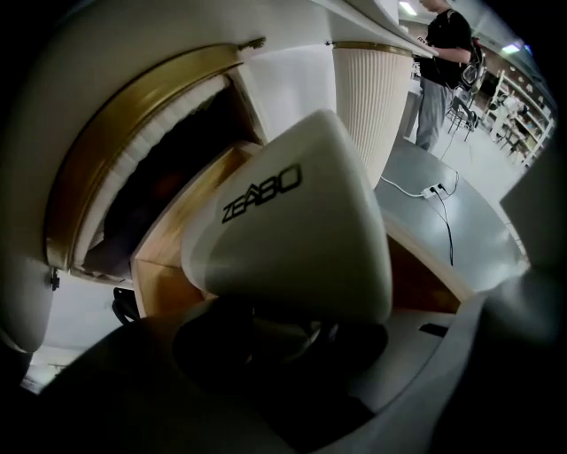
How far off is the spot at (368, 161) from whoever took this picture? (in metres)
0.415 metres.

